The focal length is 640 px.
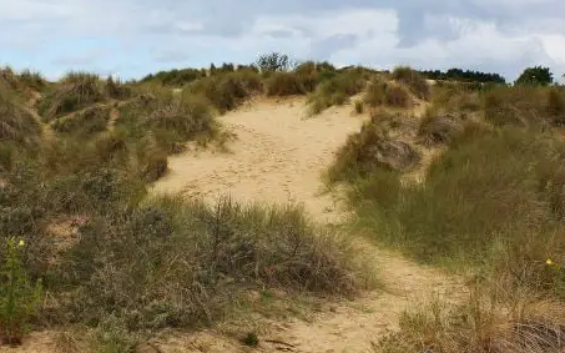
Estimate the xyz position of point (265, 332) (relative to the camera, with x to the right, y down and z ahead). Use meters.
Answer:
(-0.16, 1.35, 5.65)

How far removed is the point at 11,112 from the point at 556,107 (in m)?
12.4

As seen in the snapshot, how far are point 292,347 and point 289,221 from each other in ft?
8.23

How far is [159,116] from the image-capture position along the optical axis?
581 inches

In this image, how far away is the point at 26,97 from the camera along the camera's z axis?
54.3 ft

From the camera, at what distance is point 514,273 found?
658 centimetres

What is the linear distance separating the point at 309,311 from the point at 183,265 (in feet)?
4.19

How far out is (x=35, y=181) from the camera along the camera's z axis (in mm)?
8195

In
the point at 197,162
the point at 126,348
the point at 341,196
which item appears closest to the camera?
the point at 126,348

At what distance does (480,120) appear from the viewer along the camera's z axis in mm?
14686

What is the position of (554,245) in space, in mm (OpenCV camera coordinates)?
(2710, 679, 6752)

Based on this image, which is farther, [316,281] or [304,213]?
[304,213]

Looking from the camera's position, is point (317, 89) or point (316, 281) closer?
point (316, 281)

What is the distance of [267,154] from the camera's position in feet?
46.0

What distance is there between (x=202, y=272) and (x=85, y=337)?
4.60 ft

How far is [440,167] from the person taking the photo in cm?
1119

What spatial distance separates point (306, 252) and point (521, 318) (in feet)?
8.03

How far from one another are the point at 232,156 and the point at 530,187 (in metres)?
6.23

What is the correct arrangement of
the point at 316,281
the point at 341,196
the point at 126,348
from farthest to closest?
the point at 341,196 > the point at 316,281 > the point at 126,348

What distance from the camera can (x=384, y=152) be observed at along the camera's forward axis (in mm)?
12456

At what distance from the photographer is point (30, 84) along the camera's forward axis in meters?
17.4

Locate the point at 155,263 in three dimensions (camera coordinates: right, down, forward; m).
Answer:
(-1.25, 0.85, 6.24)

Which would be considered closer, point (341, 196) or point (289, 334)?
point (289, 334)
